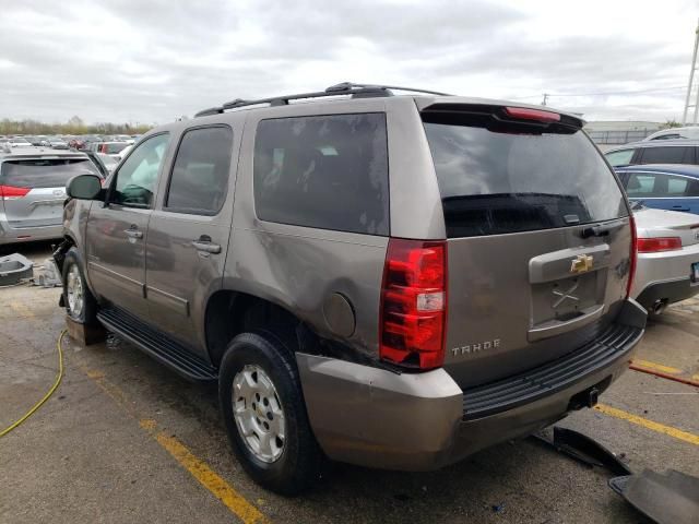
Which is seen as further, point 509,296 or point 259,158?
point 259,158

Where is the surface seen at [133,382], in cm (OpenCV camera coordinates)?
(-165, 92, 414)

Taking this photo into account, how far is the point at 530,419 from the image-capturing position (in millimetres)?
2326

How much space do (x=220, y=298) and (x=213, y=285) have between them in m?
0.11

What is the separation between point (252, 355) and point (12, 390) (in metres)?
2.47

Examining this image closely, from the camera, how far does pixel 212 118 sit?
3.29m

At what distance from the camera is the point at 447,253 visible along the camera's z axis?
2.04 m

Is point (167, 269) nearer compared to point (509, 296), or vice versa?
point (509, 296)

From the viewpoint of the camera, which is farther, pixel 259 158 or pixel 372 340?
pixel 259 158

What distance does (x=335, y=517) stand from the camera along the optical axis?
259 centimetres

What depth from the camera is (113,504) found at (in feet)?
8.81

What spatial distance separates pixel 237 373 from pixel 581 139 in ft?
7.35

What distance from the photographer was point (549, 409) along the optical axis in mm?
2393

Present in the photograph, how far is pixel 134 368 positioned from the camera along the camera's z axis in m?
4.42

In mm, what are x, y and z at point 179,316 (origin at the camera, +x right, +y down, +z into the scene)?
(-1037, 330, 3305)

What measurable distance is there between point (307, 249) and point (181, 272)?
1.15 m

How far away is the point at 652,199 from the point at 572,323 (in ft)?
18.0

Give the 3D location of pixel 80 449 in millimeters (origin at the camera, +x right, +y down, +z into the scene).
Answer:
(-1586, 1103, 3188)

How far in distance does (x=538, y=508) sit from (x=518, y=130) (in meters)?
1.83

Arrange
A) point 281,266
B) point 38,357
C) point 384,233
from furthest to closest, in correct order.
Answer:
point 38,357
point 281,266
point 384,233

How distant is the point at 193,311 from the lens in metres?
3.13

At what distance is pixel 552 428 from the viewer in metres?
3.42

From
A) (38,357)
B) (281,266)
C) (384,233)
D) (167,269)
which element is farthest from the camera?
(38,357)
